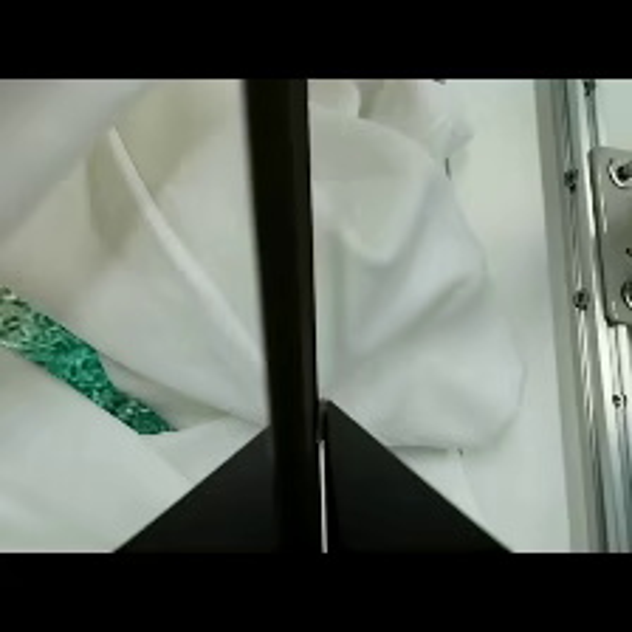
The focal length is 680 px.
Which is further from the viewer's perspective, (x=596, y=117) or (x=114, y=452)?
(x=596, y=117)

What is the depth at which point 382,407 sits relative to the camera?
281 mm

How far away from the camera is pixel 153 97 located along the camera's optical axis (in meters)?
0.29

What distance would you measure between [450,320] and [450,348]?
13mm

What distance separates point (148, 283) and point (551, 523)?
0.730 feet

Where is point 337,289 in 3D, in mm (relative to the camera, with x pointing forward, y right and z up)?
(254, 16, 14)

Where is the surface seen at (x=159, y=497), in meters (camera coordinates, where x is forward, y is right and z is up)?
(0.262, -0.052, -0.066)

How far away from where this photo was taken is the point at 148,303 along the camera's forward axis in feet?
0.88

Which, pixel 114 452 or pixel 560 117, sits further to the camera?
pixel 560 117

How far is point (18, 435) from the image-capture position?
24.9 cm

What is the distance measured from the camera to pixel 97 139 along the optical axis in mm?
282

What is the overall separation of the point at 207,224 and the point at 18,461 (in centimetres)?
11.6

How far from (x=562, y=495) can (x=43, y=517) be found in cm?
24.0

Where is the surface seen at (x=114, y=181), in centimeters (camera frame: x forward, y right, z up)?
(27.6, -7.3, 5.9)

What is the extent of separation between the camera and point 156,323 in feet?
0.88

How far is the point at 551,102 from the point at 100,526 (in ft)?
1.06

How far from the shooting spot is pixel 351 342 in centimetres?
26.1

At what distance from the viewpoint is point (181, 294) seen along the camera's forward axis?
0.27m

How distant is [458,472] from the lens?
0.32 meters

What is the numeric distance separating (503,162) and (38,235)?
0.786 feet

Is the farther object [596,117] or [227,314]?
[596,117]
